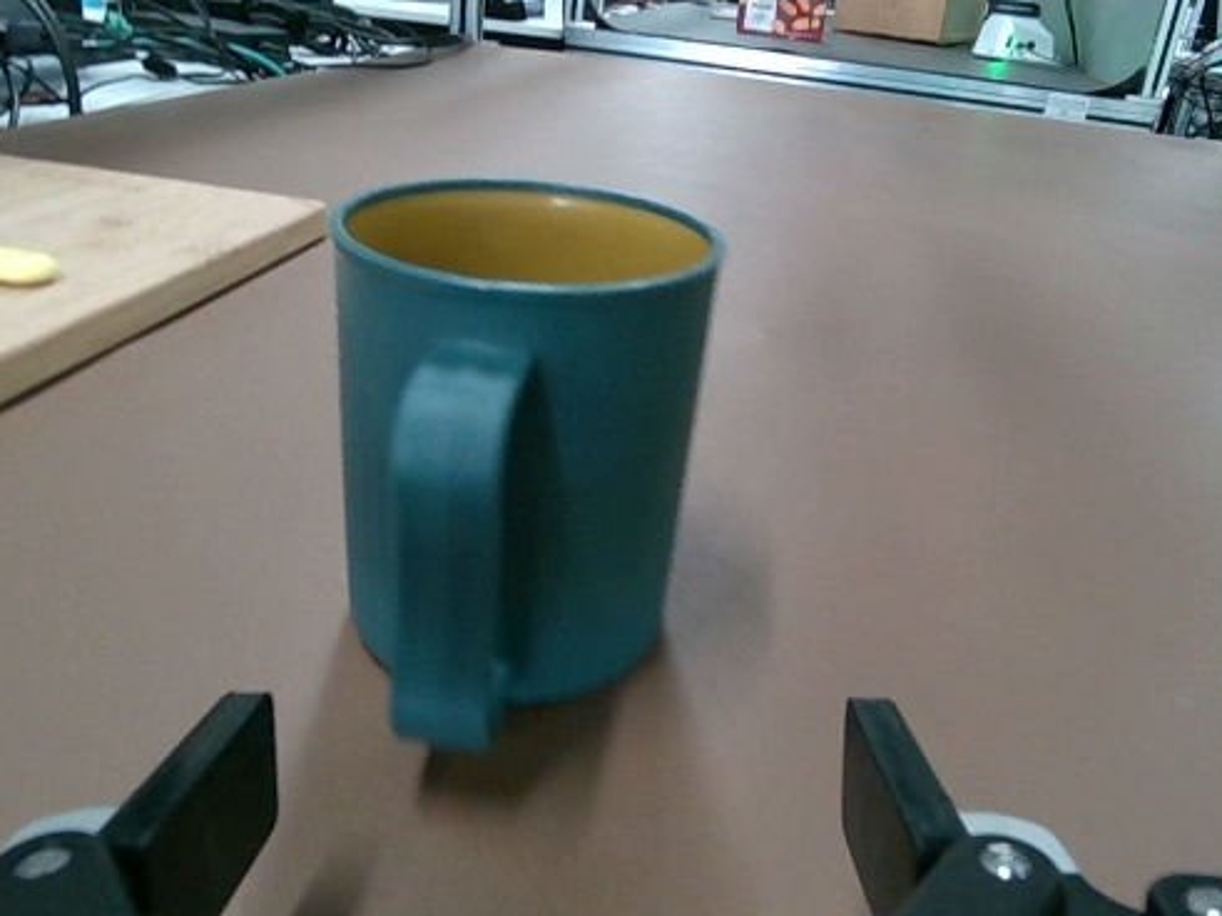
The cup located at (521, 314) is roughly 70 mm across.
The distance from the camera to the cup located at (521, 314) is 166 mm.
